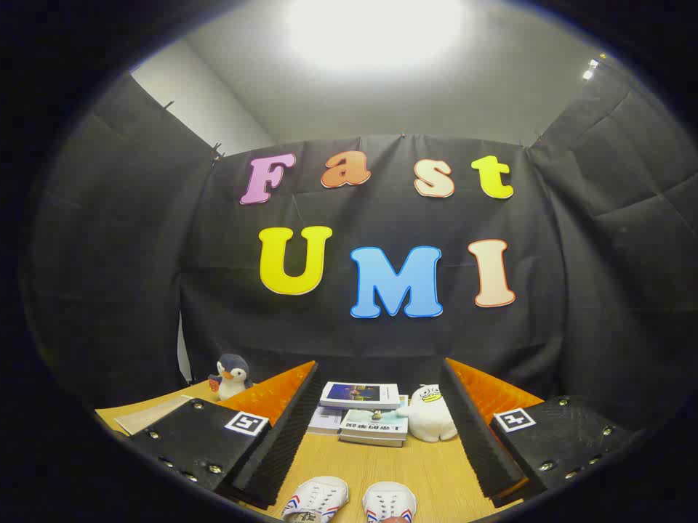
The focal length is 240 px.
The white plush toy @ (431, 415) has a depth from the camera of 0.440 m.
As far as I can tell, the penguin plush @ (231, 376) is 0.579 m from the camera.
The white plush toy @ (431, 415) lies at a distance from the penguin plush @ (231, 376) of about 0.574 m.
The depth at point (246, 237) is 1.096 m.
